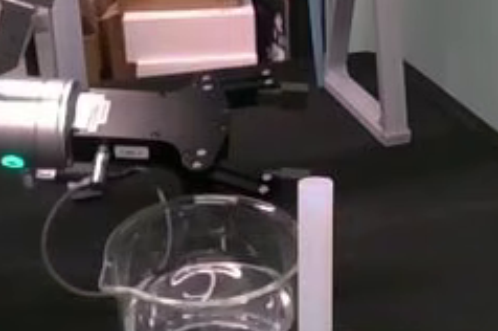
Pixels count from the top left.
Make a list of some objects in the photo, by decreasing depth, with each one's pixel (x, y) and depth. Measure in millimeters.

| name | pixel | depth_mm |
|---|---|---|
| cardboard box | [93, 42] | 2391 |
| cardboard box | [116, 65] | 1967 |
| white box | [143, 70] | 1896 |

